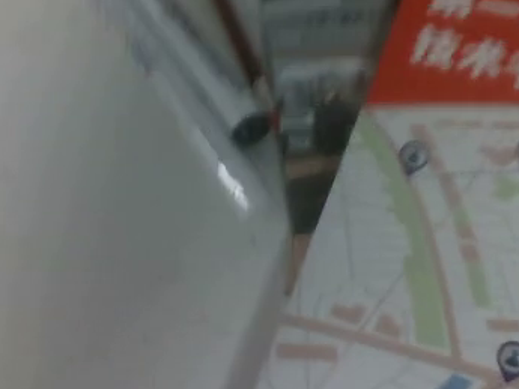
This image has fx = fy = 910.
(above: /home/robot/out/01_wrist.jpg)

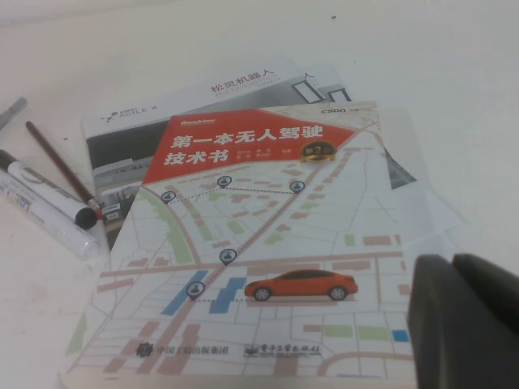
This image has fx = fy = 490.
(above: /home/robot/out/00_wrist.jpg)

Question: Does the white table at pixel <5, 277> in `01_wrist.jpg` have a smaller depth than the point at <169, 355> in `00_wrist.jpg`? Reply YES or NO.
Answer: NO.

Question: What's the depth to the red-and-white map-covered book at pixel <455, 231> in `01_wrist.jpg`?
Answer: About 12.9 inches.

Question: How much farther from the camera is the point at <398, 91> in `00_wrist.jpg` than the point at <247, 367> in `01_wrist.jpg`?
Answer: 4.6 inches.

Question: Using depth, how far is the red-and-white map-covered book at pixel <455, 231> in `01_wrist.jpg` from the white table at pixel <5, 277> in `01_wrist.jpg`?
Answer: About 7.1 inches.

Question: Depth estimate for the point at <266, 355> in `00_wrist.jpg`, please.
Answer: About 9.6 inches.

